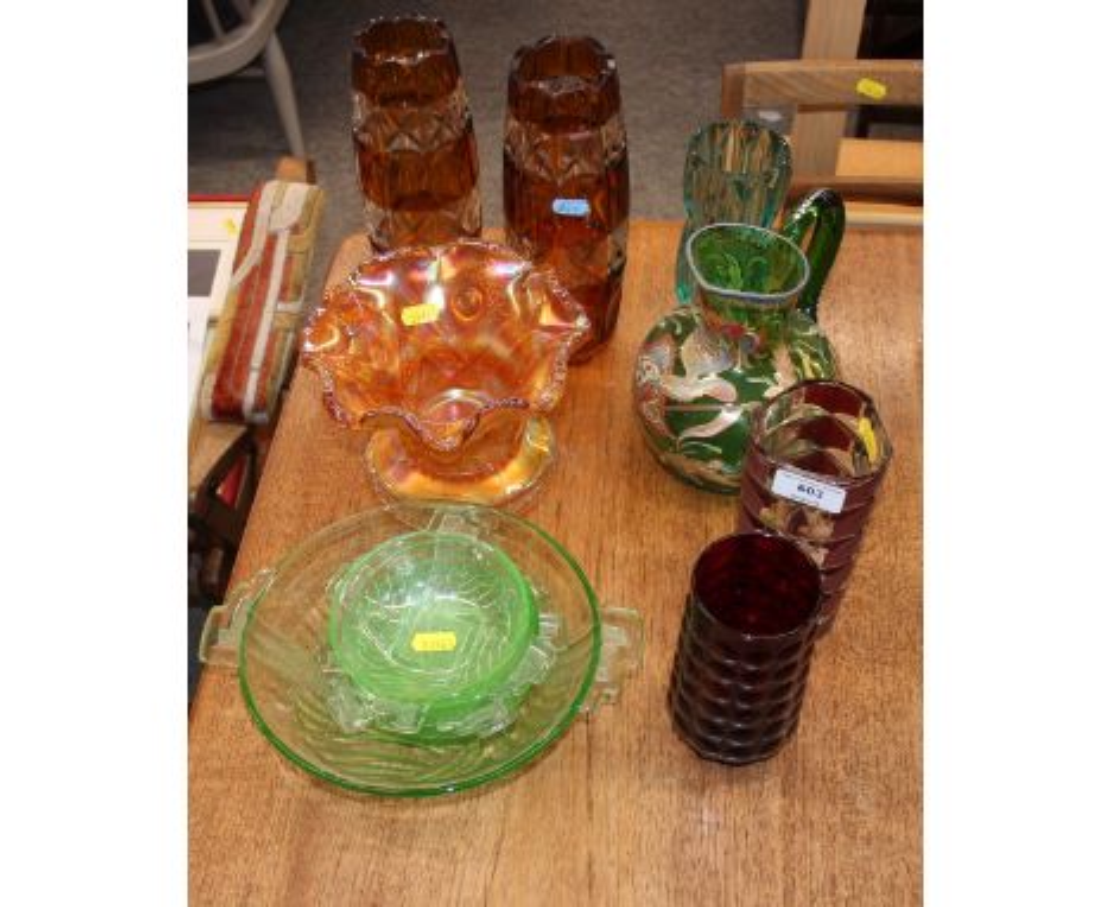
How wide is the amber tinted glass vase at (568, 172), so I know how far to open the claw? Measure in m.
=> 0.083 meters
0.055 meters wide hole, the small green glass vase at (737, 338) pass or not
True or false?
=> false
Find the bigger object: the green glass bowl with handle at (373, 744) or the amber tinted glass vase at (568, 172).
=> the green glass bowl with handle
